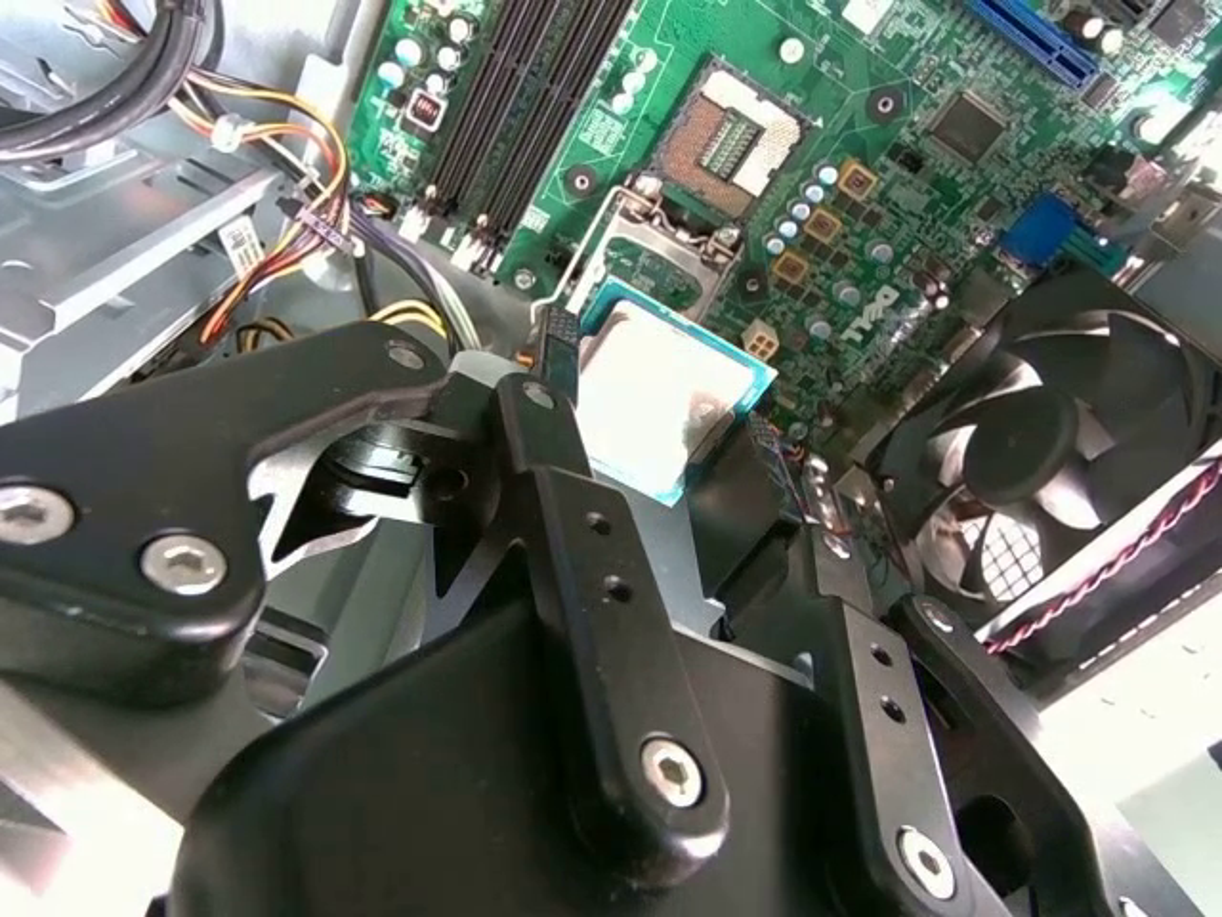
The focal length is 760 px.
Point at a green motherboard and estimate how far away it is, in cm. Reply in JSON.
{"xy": [913, 123], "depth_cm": 25.3}
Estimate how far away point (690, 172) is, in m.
0.266
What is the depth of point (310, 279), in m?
0.307
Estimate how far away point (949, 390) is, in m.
0.254
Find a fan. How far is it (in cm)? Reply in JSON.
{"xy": [1079, 402], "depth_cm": 20.3}
